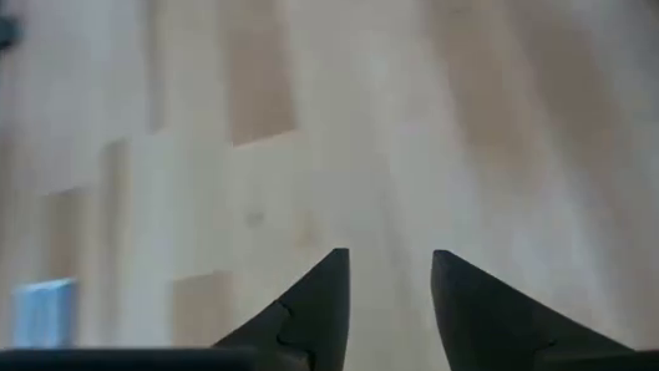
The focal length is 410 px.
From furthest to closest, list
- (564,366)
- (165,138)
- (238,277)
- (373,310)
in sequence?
(165,138), (238,277), (373,310), (564,366)

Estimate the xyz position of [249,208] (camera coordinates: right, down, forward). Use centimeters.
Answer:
(-4.4, 1.3, 23.0)

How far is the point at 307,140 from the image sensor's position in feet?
0.775

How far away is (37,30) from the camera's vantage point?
328 mm

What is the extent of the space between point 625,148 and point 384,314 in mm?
144

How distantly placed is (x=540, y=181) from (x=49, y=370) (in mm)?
207

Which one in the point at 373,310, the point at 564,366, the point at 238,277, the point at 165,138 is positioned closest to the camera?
the point at 564,366

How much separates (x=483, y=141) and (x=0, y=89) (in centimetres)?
34.5

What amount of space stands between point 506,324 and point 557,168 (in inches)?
6.32

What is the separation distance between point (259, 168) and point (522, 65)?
0.520 ft

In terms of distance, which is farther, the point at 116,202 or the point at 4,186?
the point at 4,186

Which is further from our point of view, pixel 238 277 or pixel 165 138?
pixel 165 138

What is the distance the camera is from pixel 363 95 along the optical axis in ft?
0.778

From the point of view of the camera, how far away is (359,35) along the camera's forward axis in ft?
0.827

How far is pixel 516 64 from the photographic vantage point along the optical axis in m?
0.220

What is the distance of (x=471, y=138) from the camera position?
0.696 ft

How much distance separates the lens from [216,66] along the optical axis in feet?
0.891

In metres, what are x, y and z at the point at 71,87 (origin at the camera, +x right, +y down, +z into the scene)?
(-0.182, -0.069, 0.298)

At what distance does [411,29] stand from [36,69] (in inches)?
10.83

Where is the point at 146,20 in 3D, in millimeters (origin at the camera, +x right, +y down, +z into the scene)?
(-132, -119, 302)

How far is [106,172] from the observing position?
0.264 meters

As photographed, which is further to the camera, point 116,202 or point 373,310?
point 116,202

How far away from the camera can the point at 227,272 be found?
0.725 ft
